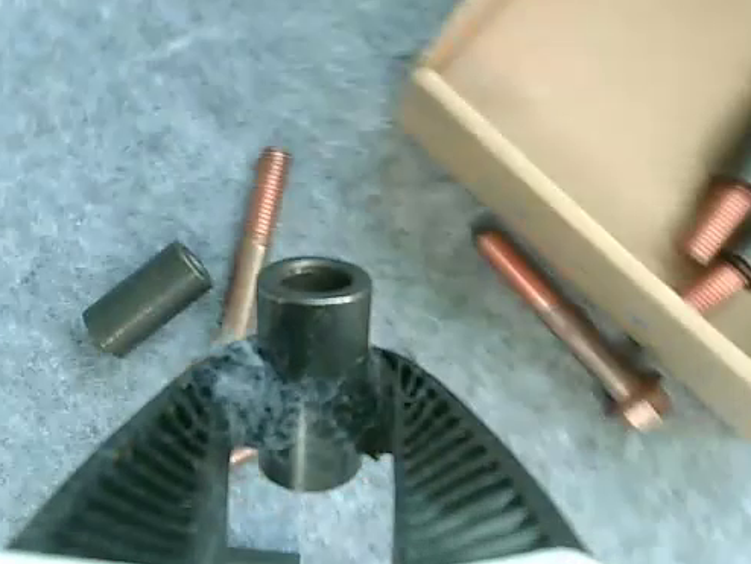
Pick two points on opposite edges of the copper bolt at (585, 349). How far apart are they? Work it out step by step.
Physical size ≈ 7.2 cm
Edges: (478, 250), (662, 420)
Apparent size = √((662 - 478)² + (420 - 250)²) = 251 px
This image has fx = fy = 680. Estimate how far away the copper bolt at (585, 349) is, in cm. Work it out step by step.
Distance from the camera = focal length · physical size / apparent size = 680 · 7.2 / 251 = 19.5 cm
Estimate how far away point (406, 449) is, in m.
0.10
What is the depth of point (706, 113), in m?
0.21
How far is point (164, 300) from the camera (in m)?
0.20
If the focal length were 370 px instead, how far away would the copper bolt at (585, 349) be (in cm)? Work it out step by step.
Distance from the camera = focal length · physical size / apparent size = 370 · 7.2 / 251 = 10.6 cm
